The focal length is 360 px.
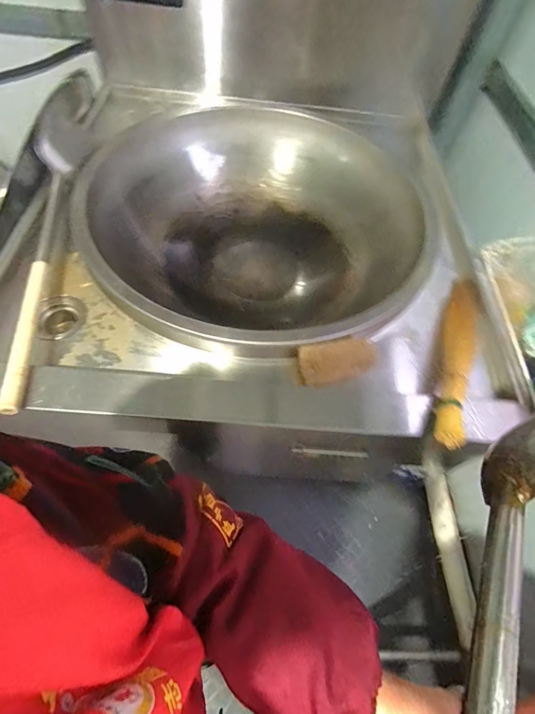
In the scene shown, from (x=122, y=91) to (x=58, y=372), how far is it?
0.990 m

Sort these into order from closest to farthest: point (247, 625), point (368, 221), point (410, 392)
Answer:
point (247, 625) → point (410, 392) → point (368, 221)

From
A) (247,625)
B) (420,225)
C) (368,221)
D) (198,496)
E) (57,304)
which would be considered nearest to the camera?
(247,625)

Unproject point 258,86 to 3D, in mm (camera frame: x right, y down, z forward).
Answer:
(-30, -871, 1157)

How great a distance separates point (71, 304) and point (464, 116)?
1417mm

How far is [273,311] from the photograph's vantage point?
104.4 cm

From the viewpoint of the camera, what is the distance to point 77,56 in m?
1.155

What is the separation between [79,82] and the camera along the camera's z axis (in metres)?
1.026

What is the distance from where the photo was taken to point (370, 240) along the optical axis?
39.37 inches

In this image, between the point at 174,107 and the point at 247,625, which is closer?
the point at 247,625

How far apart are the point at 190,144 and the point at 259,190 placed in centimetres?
23.9

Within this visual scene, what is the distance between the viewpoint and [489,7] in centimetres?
108.8

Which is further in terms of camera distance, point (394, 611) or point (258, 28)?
point (394, 611)

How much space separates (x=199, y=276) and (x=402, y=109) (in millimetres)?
954

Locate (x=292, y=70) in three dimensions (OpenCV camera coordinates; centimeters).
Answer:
(7.8, -88.1, 110.3)

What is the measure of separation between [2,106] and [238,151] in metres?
0.974

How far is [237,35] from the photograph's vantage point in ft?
3.484

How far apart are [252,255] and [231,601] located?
1030 mm

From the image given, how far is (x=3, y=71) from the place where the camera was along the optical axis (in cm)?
122.2

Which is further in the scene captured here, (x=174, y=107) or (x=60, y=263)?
(x=174, y=107)

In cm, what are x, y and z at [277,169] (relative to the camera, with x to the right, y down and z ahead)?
(3.1, -58.3, 111.8)

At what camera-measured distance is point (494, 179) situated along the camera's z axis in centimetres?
120.4

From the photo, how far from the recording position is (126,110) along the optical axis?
111.3cm
